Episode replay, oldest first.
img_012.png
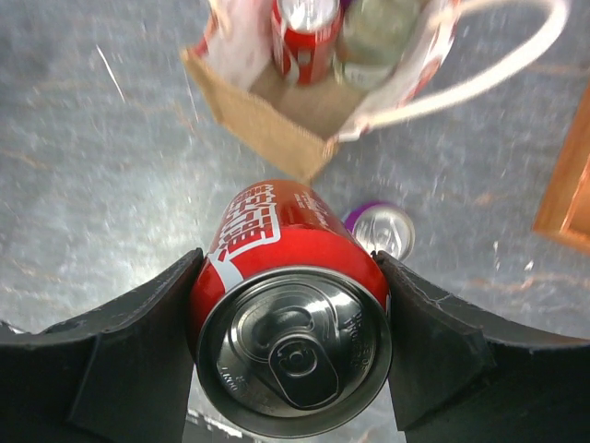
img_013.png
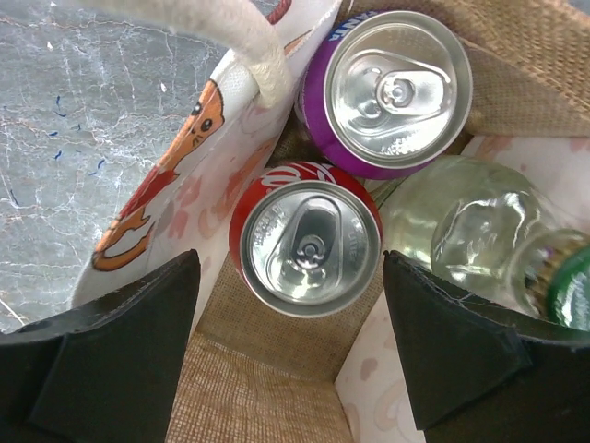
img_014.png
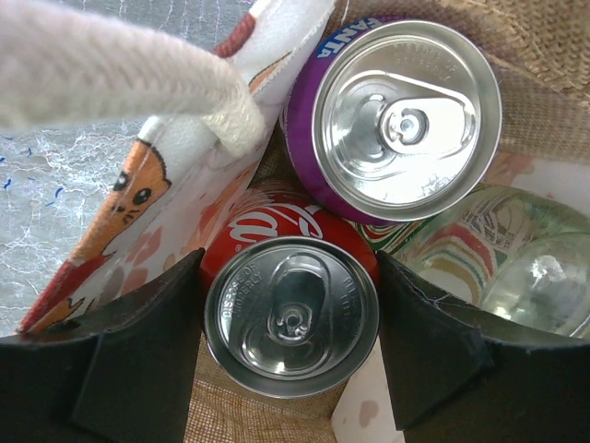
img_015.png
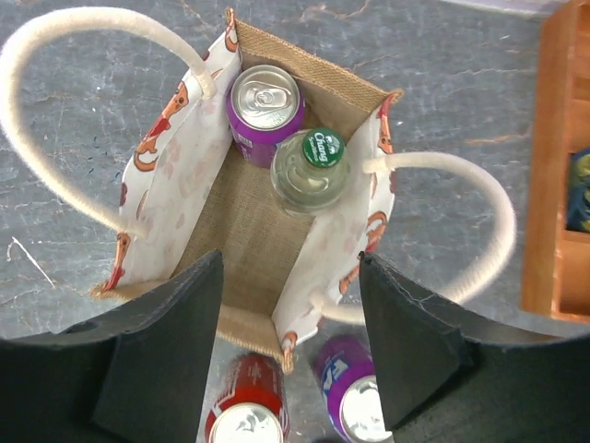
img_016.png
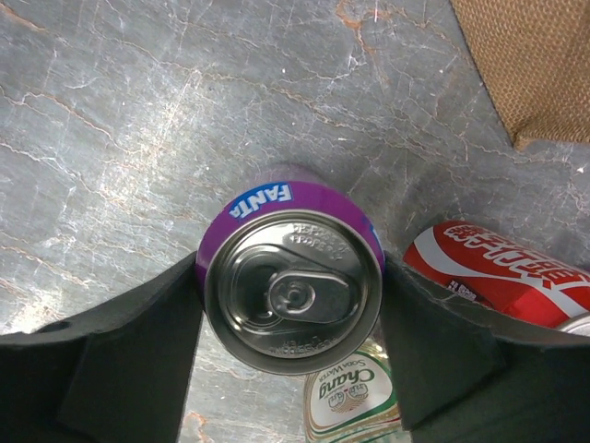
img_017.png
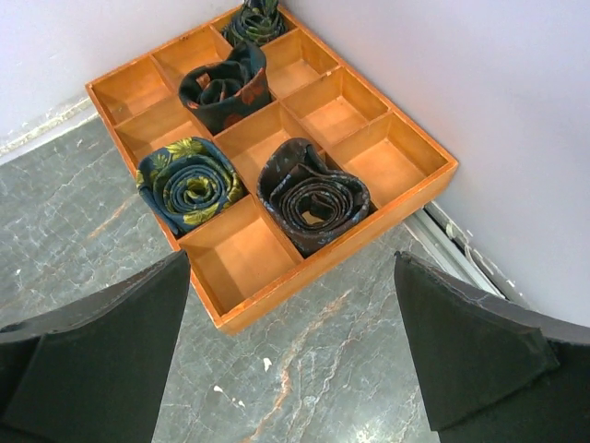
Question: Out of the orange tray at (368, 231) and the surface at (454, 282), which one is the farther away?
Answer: The orange tray at (368, 231)

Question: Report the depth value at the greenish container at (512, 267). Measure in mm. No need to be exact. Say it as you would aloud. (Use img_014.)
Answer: One hundred sixty-one millimetres

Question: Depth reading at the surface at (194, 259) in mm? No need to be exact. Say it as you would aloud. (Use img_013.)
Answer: One hundred forty-one millimetres

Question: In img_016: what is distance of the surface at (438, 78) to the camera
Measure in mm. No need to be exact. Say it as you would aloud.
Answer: Two hundred five millimetres

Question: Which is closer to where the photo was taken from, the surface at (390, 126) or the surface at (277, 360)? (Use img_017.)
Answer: The surface at (277, 360)

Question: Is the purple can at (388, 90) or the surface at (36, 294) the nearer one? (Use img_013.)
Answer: The purple can at (388, 90)

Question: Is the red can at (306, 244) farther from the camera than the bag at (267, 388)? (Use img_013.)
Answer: No

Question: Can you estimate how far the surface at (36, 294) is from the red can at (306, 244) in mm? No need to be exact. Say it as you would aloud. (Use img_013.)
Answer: Two hundred twenty-five millimetres

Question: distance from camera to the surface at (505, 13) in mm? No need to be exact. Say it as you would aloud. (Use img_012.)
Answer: Four hundred twenty-five millimetres

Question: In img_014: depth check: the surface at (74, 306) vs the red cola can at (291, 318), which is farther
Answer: The red cola can at (291, 318)

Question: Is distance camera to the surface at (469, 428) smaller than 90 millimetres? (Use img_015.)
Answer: Yes

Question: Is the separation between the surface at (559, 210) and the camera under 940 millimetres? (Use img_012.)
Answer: Yes

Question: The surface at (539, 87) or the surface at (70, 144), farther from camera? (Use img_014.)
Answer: The surface at (70, 144)

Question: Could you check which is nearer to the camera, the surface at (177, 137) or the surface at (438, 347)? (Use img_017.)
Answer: The surface at (438, 347)

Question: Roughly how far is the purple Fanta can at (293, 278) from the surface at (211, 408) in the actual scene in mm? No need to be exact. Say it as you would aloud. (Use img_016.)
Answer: One hundred eighty-five millimetres

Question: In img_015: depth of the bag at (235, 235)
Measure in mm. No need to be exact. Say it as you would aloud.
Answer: Three hundred eighty-two millimetres

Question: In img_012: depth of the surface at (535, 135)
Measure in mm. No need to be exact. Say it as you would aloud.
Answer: Four hundred twenty-five millimetres

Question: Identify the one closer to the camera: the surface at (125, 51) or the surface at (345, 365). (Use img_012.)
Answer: The surface at (345, 365)

